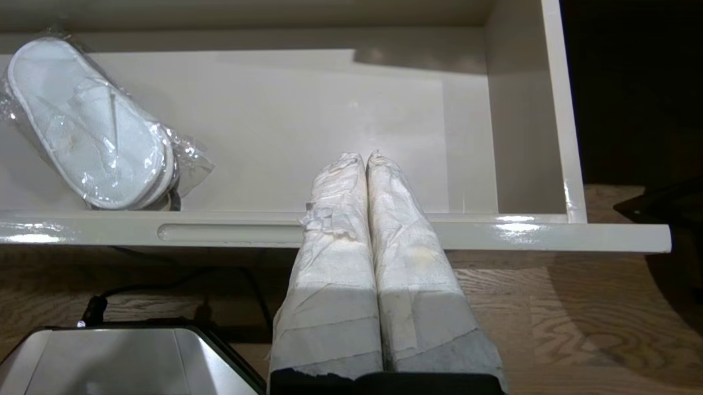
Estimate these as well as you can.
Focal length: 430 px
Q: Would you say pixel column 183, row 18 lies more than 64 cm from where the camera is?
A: No.
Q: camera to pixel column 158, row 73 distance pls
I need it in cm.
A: 52.0 cm.
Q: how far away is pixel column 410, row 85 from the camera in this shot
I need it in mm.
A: 522 mm.
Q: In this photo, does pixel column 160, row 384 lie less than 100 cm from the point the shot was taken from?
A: Yes.
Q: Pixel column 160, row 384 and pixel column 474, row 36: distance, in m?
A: 0.603 m.
